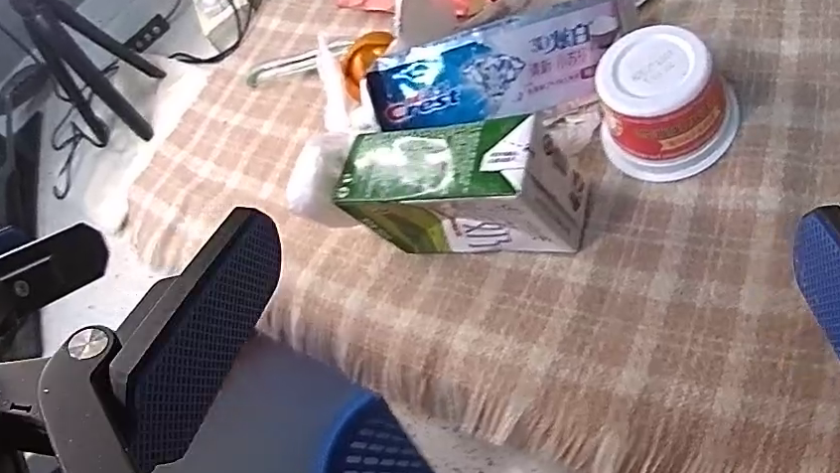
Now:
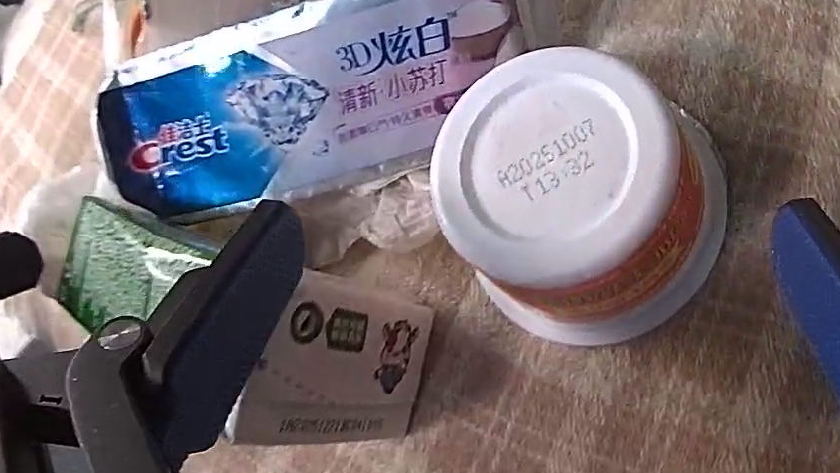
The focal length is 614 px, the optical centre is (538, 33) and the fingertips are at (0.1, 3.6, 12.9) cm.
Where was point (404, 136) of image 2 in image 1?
[565, 90]
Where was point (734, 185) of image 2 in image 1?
[740, 99]
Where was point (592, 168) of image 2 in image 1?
[674, 67]
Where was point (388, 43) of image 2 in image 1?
[558, 37]
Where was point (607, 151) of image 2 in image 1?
[680, 61]
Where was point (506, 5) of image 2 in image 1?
[616, 19]
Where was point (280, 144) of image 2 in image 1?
[493, 96]
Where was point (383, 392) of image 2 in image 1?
[573, 209]
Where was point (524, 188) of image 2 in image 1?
[644, 79]
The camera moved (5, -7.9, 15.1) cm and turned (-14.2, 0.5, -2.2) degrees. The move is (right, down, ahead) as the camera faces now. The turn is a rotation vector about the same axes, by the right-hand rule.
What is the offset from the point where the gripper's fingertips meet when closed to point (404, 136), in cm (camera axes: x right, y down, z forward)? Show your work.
Match in image 1: (565, 90)
Lens distortion: small
With the camera's turn undone = (565, 90) rotated by (14.2, -0.5, 2.2) degrees = (561, -62)
Disparity in y = -62 − 136 = -198 px
Pixels from centre = -62 − 33 = -95 px
Depth = (focal length × move down − pixels from centre × move ahead) / disparity = (614 × (-7.9) − (-95) × 15.1) / (-198) = (-4850.6 − (-1434.5)) / (-198) = -3416.1 / (-198) = 17.3 cm
Right of the camera ≈ -3.9 cm
Down from the camera ≈ 3.0 cm
Offset = (right, down, depth) − fingertips = (-3.9, 3.0, 17.3) − (0.1, 3.6, 12.9) = (-4.0, -0.6, 4.4) cm
Between the fingers? no
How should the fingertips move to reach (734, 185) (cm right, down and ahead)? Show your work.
Match in image 1: (740, 99)
Lens distortion: small
With the camera's turn undone = (740, 99) rotated by (14.2, -0.5, 2.2) degrees = (735, -46)
Disparity in y = -46 − 185 = -231 px
Pixels from centre = -46 − 33 = -79 px
Depth = (focal length × move down − pixels from centre × move ahead) / disparity = (614 × (-7.9) − (-79) × 15.1) / (-231) = (-4850.6 − (-1192.9)) / (-231) = -3657.7 / (-231) = 15.8 cm
Right of the camera ≈ 5.3 cm
Down from the camera ≈ 4.1 cm
Offset = (right, down, depth) − fingertips = (5.3, 4.1, 15.8) − (0.1, 3.6, 12.9) = (5.2, 0.5, 2.9) cm
Between the fingers? no
